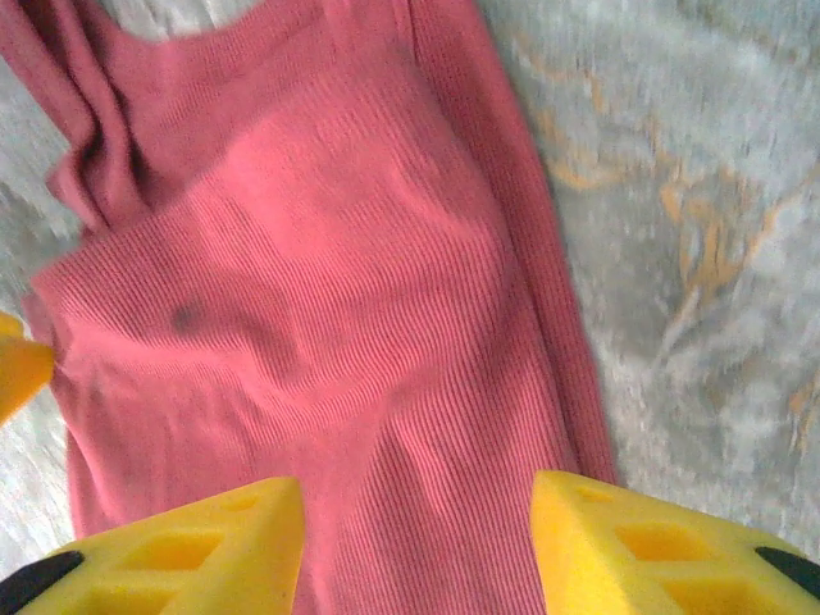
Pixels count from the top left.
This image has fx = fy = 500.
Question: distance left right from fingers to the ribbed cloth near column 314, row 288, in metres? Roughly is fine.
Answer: Left 0.03 m

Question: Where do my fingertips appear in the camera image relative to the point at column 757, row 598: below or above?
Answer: Above

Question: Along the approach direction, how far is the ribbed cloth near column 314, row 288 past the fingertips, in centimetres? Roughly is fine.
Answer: 7 cm

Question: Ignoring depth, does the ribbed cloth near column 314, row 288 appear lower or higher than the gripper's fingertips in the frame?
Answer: Higher

